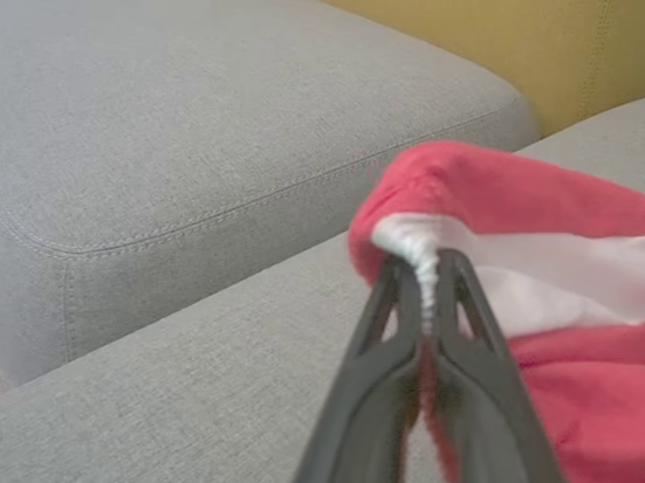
Question: Of the two, point (x=601, y=198) and point (x=519, y=131), which one is farther back?
Answer: The more distant is point (x=519, y=131).

Question: Of the two, point (x=318, y=181) and point (x=105, y=406), which one is farther back?
Answer: The more distant is point (x=318, y=181).

Question: Of the two, point (x=315, y=4) and point (x=128, y=374), which one is farther back?
Answer: The more distant is point (x=315, y=4).

Question: How far does point (x=333, y=156) lie from the point of view of this shot?
Answer: It's 517 mm away.

Question: How far apart are point (x=601, y=198) and point (x=519, y=131) in real space, point to point?
Answer: Around 523 mm.

Question: Could you tell me how far apart point (x=105, y=406) and point (x=128, y=374) really are?
Answer: Looks like 19 mm.

